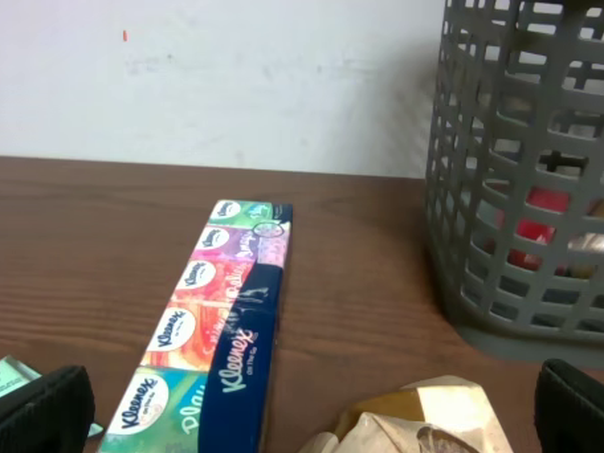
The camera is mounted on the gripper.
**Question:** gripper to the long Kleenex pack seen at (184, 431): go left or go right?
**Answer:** left

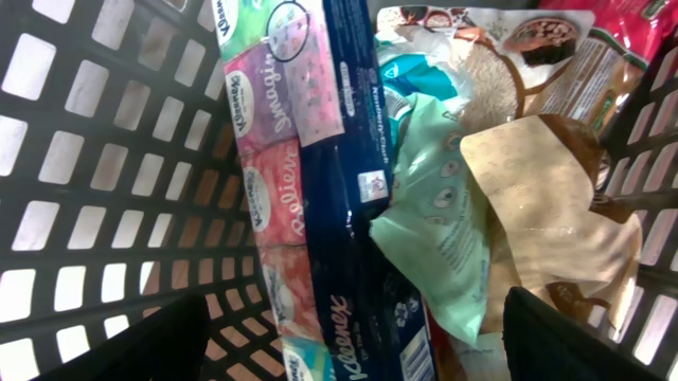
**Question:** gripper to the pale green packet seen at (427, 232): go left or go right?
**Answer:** right

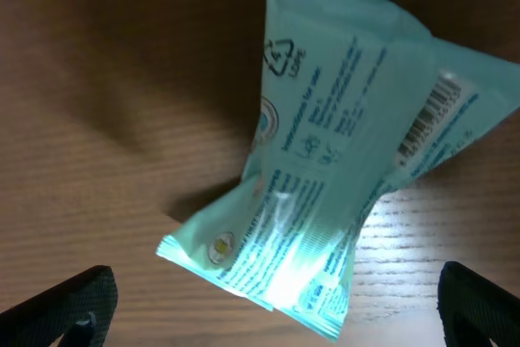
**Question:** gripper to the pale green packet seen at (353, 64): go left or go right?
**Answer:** right

